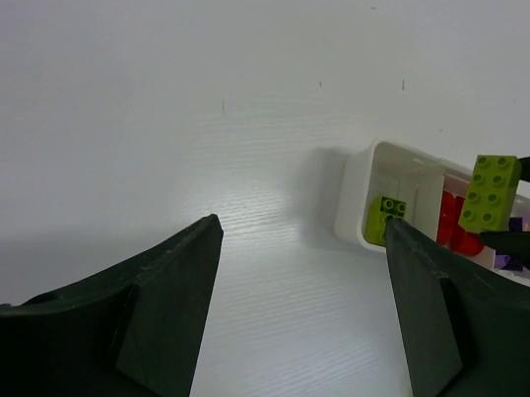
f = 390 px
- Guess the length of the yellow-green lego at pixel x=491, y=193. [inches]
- 2.5 inches.
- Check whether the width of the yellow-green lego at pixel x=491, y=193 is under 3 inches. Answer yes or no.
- Yes.
